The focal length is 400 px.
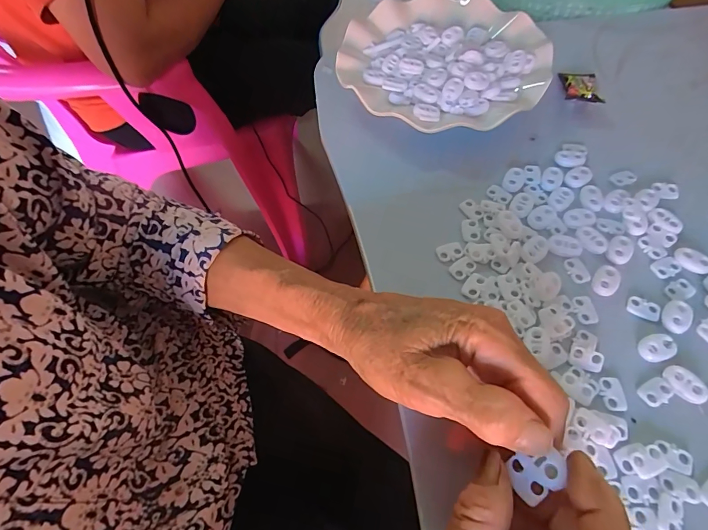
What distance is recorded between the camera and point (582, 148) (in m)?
0.314

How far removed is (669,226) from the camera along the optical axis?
0.276 metres

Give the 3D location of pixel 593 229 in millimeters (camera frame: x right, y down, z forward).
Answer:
(168, -26, 279)

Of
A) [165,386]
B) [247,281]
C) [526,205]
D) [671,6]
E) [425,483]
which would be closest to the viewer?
[425,483]

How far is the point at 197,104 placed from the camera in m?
0.634

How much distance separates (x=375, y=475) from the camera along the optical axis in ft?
1.233

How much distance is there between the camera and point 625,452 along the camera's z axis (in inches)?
8.46

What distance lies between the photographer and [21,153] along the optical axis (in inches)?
8.86

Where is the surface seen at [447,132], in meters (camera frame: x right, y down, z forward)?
(0.073, -0.104, 0.306)

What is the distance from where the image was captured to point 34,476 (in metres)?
0.204

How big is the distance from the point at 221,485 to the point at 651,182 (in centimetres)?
38.4

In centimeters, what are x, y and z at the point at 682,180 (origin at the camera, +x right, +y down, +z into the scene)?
(24.7, -6.4, 29.6)

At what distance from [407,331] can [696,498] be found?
16.8cm

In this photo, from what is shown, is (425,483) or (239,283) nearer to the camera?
(425,483)

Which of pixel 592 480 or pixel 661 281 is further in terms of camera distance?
pixel 661 281

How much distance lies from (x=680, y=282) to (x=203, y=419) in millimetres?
350

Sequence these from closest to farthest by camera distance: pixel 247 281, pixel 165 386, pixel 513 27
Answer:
pixel 247 281, pixel 165 386, pixel 513 27

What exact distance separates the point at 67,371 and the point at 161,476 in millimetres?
115

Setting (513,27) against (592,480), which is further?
(513,27)

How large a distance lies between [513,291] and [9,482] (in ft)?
0.927

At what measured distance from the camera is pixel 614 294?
0.257 m

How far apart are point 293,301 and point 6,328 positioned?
0.136 metres

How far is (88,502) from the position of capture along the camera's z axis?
0.236 metres
